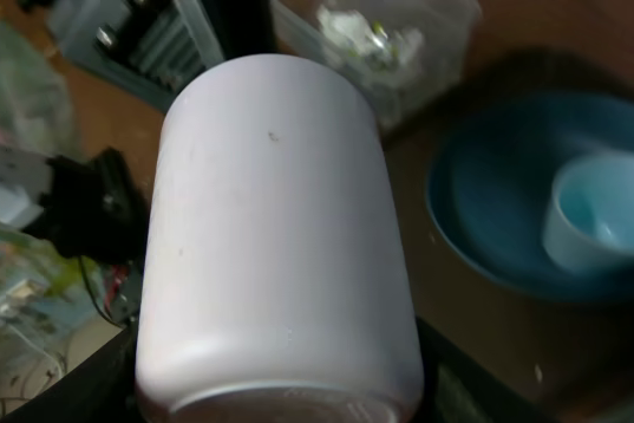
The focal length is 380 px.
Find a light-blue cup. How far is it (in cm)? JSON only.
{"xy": [596, 219], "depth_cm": 31.5}
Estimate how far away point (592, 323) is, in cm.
31.0
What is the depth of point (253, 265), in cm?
6.9
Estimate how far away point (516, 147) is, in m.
0.39
